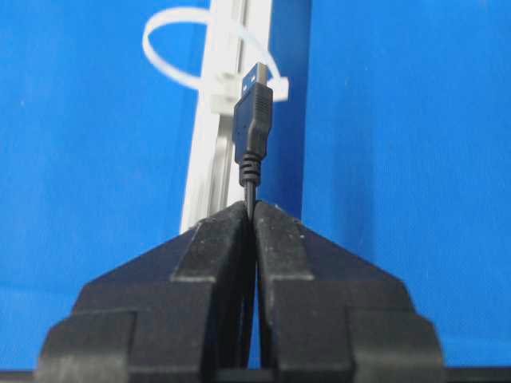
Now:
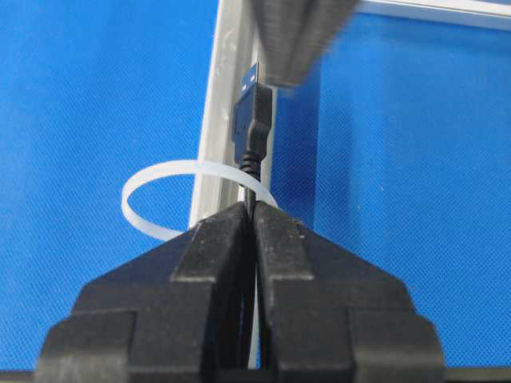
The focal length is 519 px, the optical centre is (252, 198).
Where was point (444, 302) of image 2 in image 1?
[418, 160]
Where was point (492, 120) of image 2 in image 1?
[464, 15]
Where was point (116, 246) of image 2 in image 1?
[136, 112]
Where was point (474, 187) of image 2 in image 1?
[447, 69]
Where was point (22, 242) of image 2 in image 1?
[56, 108]
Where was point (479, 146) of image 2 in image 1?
[452, 36]
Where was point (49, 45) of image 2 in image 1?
out of view
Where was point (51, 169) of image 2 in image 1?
[78, 51]
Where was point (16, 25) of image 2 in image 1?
out of view
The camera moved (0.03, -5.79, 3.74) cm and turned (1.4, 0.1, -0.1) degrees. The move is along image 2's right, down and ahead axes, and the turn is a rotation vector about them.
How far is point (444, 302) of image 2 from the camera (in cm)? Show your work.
Same point in image 1: (418, 160)
Lens distortion: small
Without the rotation = (418, 160) rotated by (-1.4, -0.1, 0.1) degrees = (417, 173)
Disparity in y = 173 - 302 = -129 px
Pixels from centre = 173 - 198 = -25 px
Depth = (focal length * move down - pixels from centre * move ahead) / disparity = (519 * (-5.79) - (-25) * 3.74) / (-129) = (-3005.01 - (-93.5)) / (-129) = -2911.51 / (-129) = 22.6 cm
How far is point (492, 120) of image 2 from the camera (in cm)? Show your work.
Same point in image 1: (464, 15)
Lens distortion: small
Without the rotation = (464, 15) rotated by (-1.4, -0.1, 0.1) degrees = (462, 30)
Disparity in y = 30 - 120 = -90 px
Pixels from centre = 30 - 198 = -168 px
Depth = (focal length * move down - pixels from centre * move ahead) / disparity = (519 * (-5.79) - (-168) * 3.74) / (-90) = (-3005.01 - (-628.32)) / (-90) = -2376.69 / (-90) = 26.4 cm
